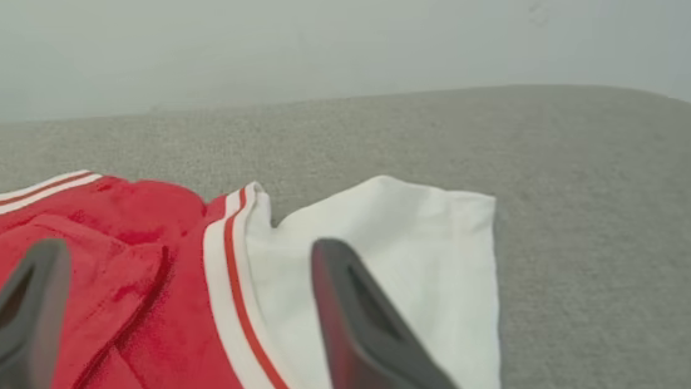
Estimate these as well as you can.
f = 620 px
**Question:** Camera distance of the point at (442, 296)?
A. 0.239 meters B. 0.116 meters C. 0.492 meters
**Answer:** A. 0.239 meters

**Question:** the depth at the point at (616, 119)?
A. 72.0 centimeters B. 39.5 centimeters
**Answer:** B. 39.5 centimeters

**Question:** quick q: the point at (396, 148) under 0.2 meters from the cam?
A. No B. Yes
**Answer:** A. No

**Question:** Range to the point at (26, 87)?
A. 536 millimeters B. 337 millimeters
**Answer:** A. 536 millimeters

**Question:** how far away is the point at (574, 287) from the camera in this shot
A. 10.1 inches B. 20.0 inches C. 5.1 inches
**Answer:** A. 10.1 inches

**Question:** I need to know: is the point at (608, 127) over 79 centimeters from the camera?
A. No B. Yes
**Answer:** A. No

